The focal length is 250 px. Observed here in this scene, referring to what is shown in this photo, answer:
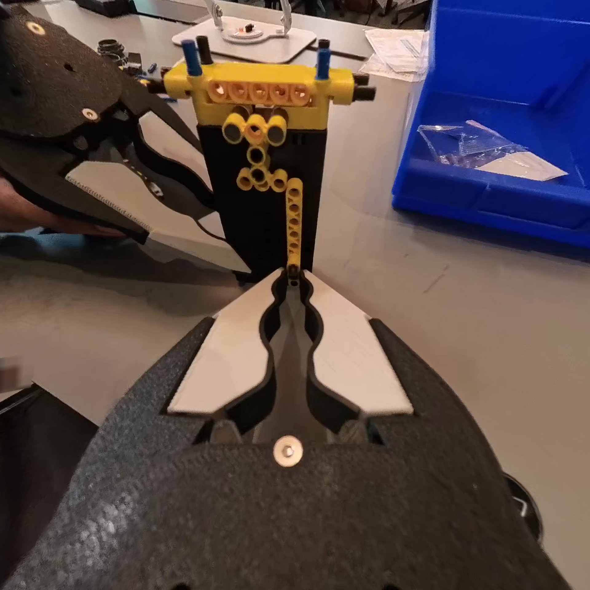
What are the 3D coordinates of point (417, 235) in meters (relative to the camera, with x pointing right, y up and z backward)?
(0.108, 0.053, -0.218)

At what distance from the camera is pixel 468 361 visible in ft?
0.535

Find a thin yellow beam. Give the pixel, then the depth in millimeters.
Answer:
(294, 217), 124 millimeters

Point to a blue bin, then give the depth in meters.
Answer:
[494, 198], 0.183 meters

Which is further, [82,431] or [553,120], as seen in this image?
[553,120]

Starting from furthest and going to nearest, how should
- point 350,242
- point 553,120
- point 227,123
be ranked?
point 553,120 → point 350,242 → point 227,123

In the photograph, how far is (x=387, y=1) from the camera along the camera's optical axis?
110.11 inches

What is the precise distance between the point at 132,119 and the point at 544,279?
309 millimetres

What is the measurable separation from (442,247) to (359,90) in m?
0.163

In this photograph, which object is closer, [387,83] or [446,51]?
[446,51]

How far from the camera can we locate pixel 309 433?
5.56 inches

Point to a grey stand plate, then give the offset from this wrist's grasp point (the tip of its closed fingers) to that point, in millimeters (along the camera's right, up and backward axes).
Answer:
(245, 41), offset (-84, 419, -271)

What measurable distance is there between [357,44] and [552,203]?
18.72 inches

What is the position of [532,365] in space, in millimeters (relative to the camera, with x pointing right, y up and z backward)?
(156, -46, -162)

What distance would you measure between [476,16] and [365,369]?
45.4cm

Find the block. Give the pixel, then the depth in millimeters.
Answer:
(255, 223), 141 millimeters

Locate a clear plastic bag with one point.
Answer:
(488, 153)

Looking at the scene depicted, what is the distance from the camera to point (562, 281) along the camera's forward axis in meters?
0.196

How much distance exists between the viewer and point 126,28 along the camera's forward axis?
0.471m

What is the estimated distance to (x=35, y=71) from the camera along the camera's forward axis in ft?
0.374

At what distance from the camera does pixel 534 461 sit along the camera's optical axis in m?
0.136

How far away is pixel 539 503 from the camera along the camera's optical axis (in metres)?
0.127
